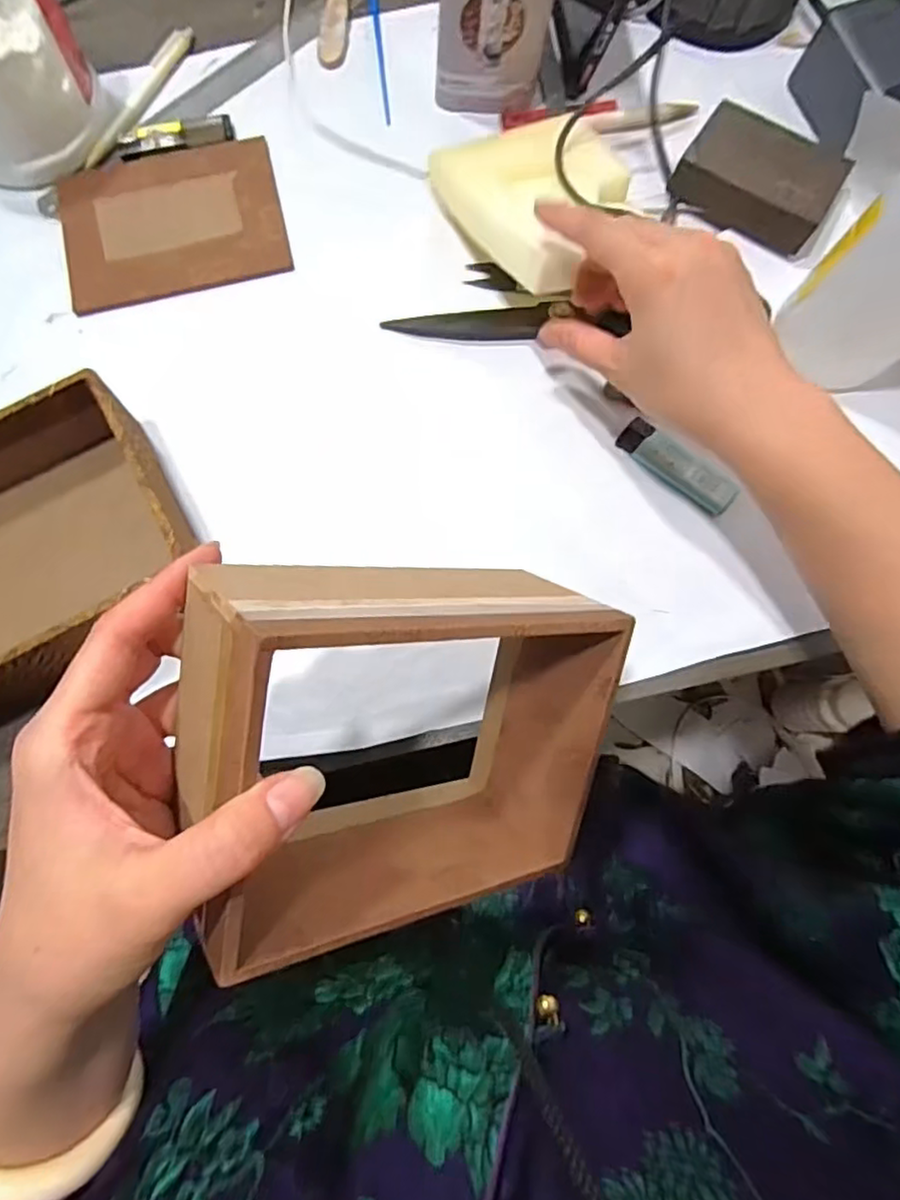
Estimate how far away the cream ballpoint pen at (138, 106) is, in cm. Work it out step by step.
Edge pixels: (190, 27), (93, 168)
True size parallel to the image plane ≈ 12.9 cm
Apparent size = √((190 − 93)² + (168 − 27)²) = 171 px
Focal length ≈ 630 px
Depth = focal length × true size ÷ apparent size = 630 × 12.9 ÷ 171 = 47.5 cm
